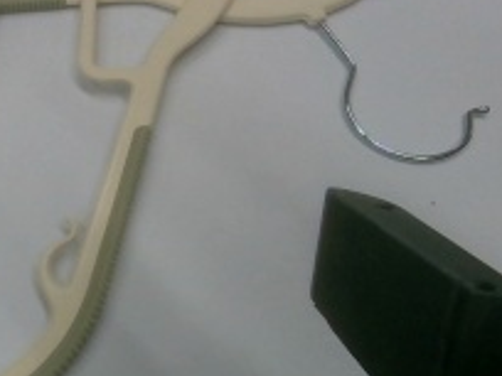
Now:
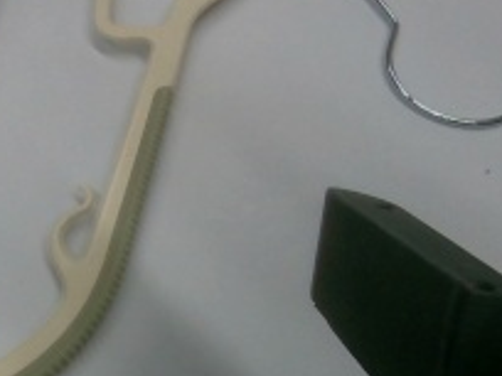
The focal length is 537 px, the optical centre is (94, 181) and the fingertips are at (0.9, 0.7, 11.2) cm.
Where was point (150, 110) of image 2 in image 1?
[130, 148]
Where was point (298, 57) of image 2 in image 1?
[266, 97]
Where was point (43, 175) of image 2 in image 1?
[32, 208]
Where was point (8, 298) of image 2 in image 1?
out of view
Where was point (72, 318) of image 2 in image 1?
[60, 338]
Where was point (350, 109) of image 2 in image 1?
[312, 145]
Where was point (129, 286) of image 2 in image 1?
[112, 310]
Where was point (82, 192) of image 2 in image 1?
[68, 224]
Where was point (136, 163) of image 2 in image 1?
[117, 196]
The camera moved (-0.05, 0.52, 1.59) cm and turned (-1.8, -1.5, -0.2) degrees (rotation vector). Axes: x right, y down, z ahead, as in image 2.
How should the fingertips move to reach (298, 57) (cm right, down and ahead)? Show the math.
In image 1: (266, 97)
Lens distortion: small
Without the rotation = (266, 97) rotated by (1.8, 1.5, 0.2) degrees = (283, 79)
Parallax in y = 79 - 57 = 22 px
Pixels from centre = 79 - 181 = -102 px
Depth = (focal length * move down - pixels from centre * move ahead) / parallax = (537 * 0.52 - (-102) * 1.59) / 22 = (279.24 - (-162.18)) / 22 = 441.42 / 22 = 20.1 cm
Right of the camera = (x - centre x) * depth / focal length = (298 - 94) * 20.1 / 537 = 7.6 cm
Down from the camera = (y - centre y) * depth / focal length = (57 - 181) * 20.1 / 537 = -4.6 cm
Offset = (right, down, depth) - fingertips = (7.6, -4.6, 20.1) - (0.9, 0.7, 11.2) = (6.7, -5.3, 8.9) cm
Between the fingers? no
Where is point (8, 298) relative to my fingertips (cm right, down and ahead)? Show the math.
In image 1: out of view, so can't triangulate
Depth by eye: about 15.6 cm
Right of the camera = (x - centre x) * depth / focal length = (8 - 94) * 15.6 / 537 = -2.5 cm
Down from the camera = (y - centre y) * depth / focal length = (298 - 181) * 15.6 / 537 = 3.4 cm
Offset = (right, down, depth) - fingertips = (-2.5, 3.4, 15.6) - (0.9, 0.7, 11.2) = (-3.4, 2.7, 4.4) cm
Between the fingers? no
